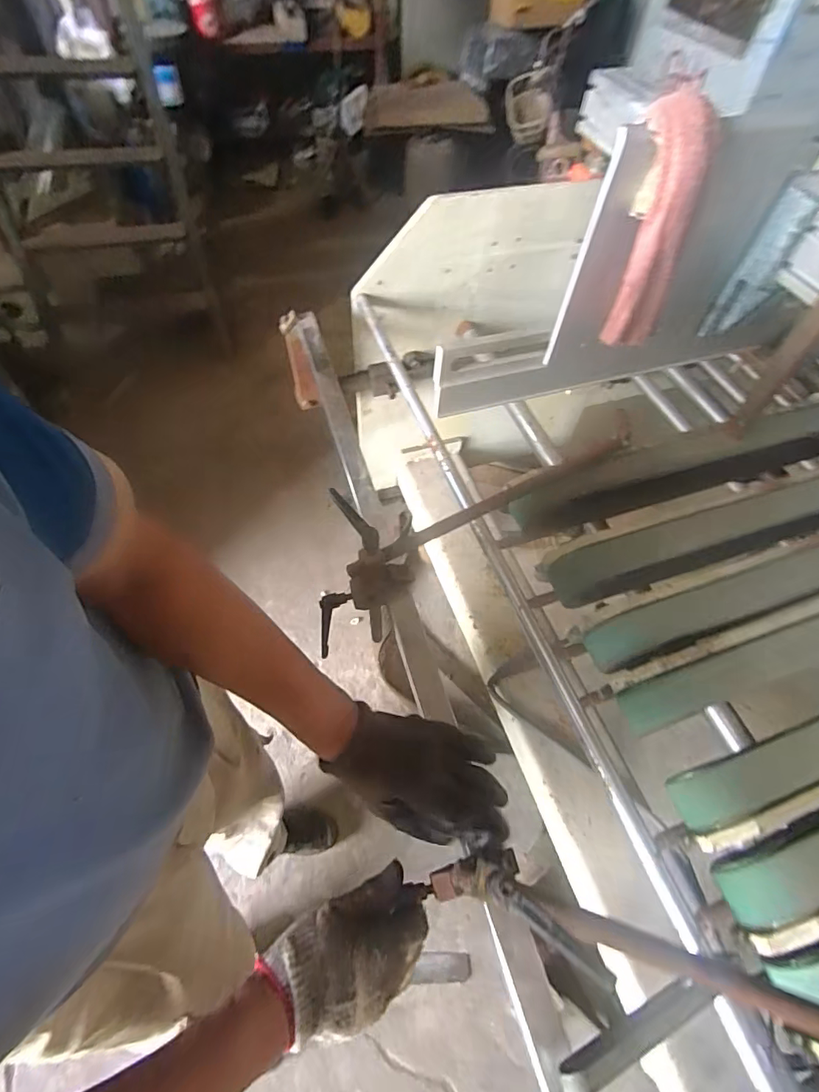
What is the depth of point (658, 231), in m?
0.480
